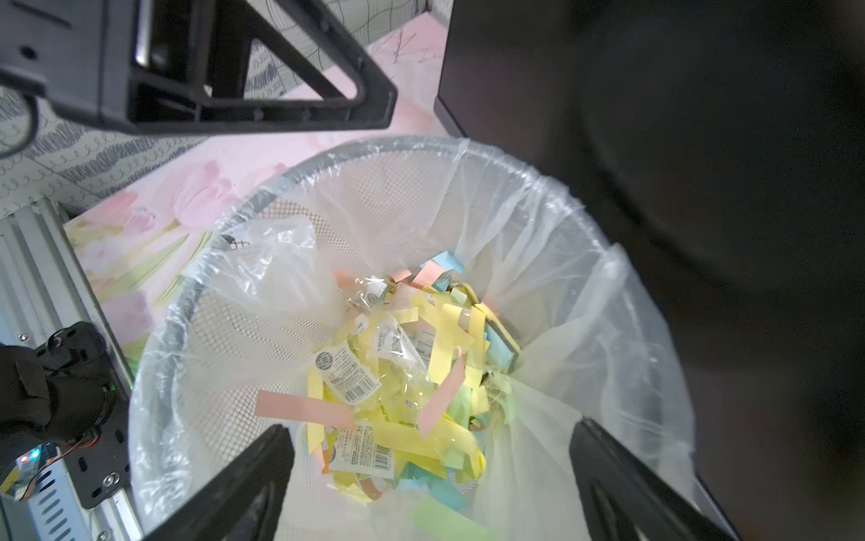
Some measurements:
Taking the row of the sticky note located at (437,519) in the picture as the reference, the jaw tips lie above it.
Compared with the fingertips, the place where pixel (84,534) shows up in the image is lower.
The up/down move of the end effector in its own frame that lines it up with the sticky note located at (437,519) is 120 millimetres down.
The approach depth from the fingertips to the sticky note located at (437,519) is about 36 millimetres.
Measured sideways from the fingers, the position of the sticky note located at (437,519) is 4 millimetres to the right.
